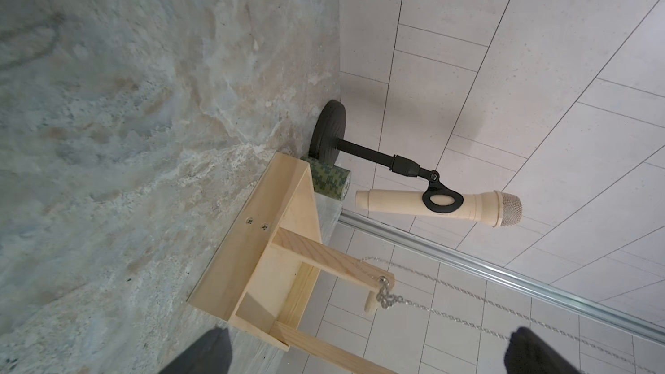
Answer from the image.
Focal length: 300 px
The along-axis distance from the fingertips to the jewelry display stand @ (253, 256) works out to 12.8 cm.
From the end effector fingertips to the black round-based stand @ (328, 132) it is 33.0 cm.
Counting only the direction the gripper points, the green patterned roll @ (330, 183) is ahead of the jaw tips by 25.9 cm.
Distance from the claw tips to the cream microphone @ (437, 203) is estimated at 33.1 cm.
